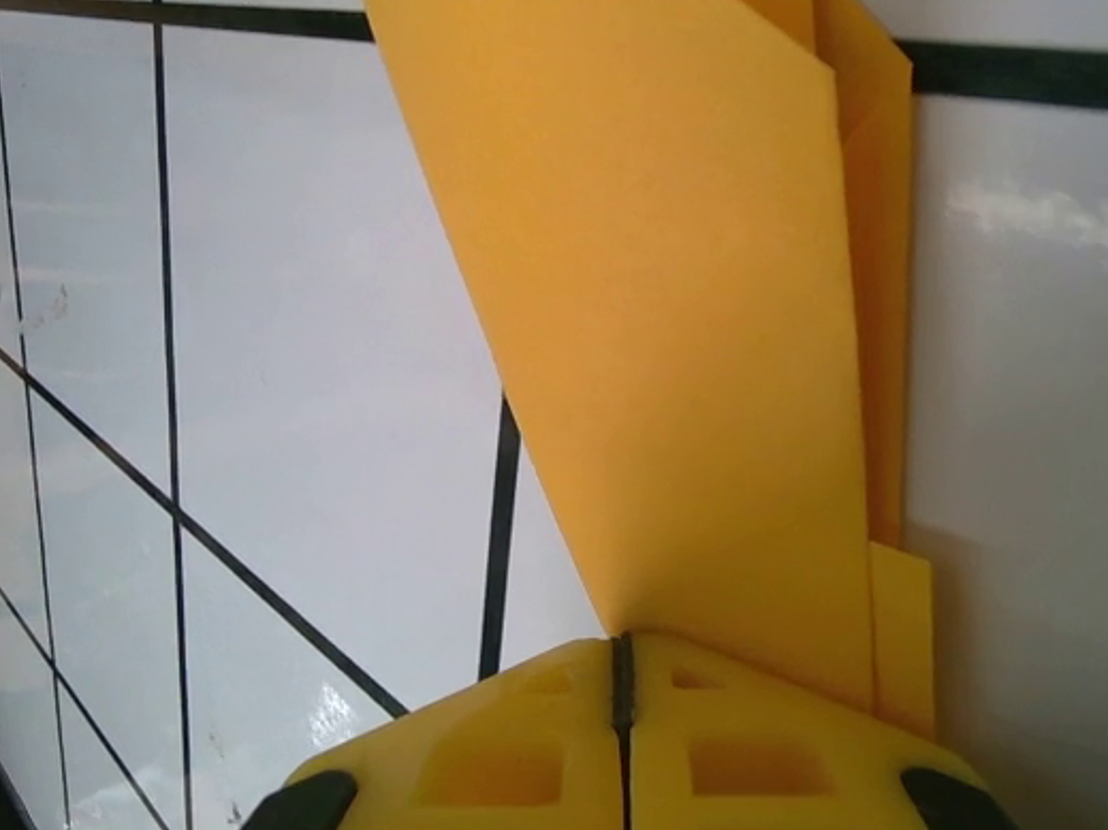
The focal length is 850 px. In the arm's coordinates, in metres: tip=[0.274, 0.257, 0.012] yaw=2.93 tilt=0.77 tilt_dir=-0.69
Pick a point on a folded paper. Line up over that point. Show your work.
Folded paper: at (654, 278)
Where the gripper would land: (646, 671)
Error right in the image ~ 0.008 m
Error up in the image ~ 0.045 m
Image right, in the arm's axes = (cos(yaw), sin(yaw)) = (cos(2.93), sin(2.93)) = (-0.978, 0.210)
Image up, in the arm's axes = (-sin(yaw), cos(yaw)) = (-0.210, -0.978)
Move = error right * image right + error up * image up = 0.008 * (-0.978, 0.210) + 0.045 * (-0.210, -0.978) = (-0.017, -0.042) m
New position = tip + move = (0.274, 0.257) + (-0.017, -0.042) = (0.257, 0.215) m
Length of the move = sqrt((-0.017)**2 + (-0.042)**2) = 0.045 m
Lined up before moving (within 0.02 m)? 0.045 >= 0.02, so no
